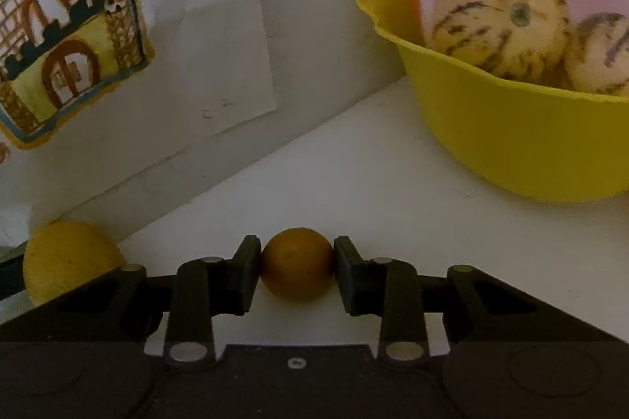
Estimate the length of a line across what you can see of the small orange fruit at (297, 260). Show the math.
Physical size ≈ 2.9 cm
Endpoints: (297, 227), (297, 303)
Size in pixels = 303 − 227 = 76 px
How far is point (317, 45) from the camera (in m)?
0.210
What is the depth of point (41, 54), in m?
0.120
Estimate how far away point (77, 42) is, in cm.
12.8
